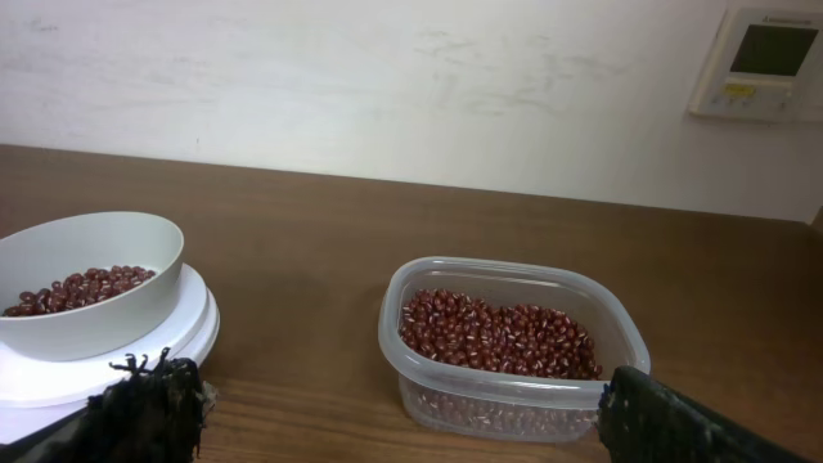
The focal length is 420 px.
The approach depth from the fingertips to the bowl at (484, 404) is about 10.4 cm.
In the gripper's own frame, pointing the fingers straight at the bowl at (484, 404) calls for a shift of 4.3 cm right and 11.9 cm down.
